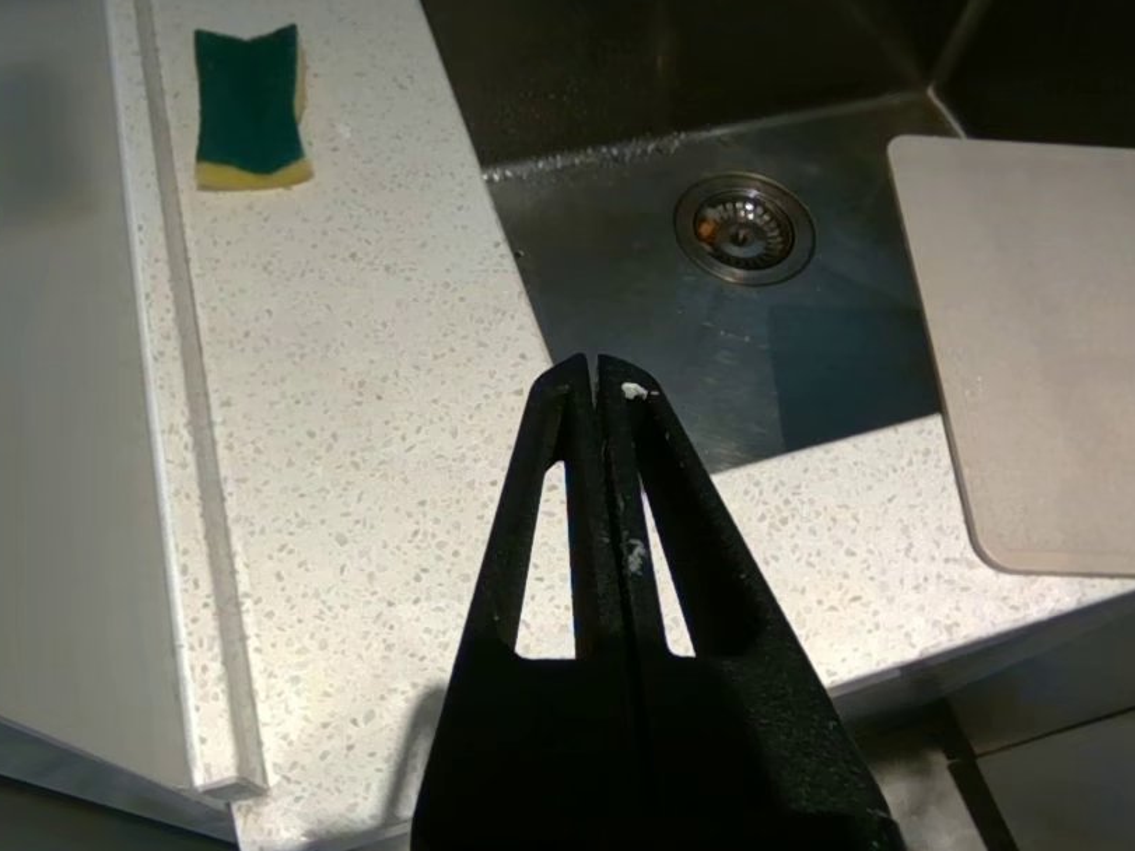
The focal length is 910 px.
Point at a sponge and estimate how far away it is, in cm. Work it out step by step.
Position in the image: (248, 69)
Opposite edges: (201, 112), (303, 104)
Span in pixels = √((303 − 201)² + (112 − 104)²) = 102 px
True span ≈ 5.1 cm
Depth = focal length × true span / span in pixels = 910 × 5.1 / 102 = 45.5 cm
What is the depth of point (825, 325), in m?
0.707
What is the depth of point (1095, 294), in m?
0.465
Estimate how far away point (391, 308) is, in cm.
43.3
